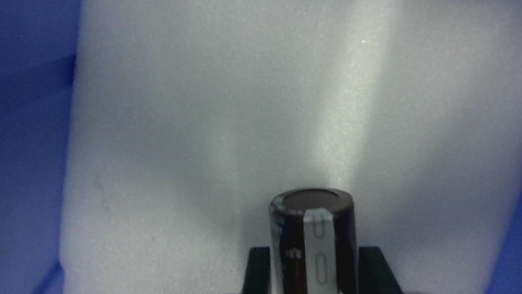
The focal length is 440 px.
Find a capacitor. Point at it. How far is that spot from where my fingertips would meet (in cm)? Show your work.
Where the fingertips would meet: at (314, 273), depth ~ 16.0 cm
Capacitor: at (312, 218), depth ~ 14.1 cm
Ahead = object depth - fingertip depth = 14.1 - 16.0 = -1.9 cm
Right of the fingertips ~ -0.2 cm
Down from the fingertips ~ -2.5 cm
Total distance = sqrt(ahead**2 + right**2 + down**2) = sqrt((-1.9)**2 + (-0.2)**2 + (-2.5)**2) = 3.1 cm
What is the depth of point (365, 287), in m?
0.146
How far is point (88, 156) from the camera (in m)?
0.176
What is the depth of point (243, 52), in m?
0.169
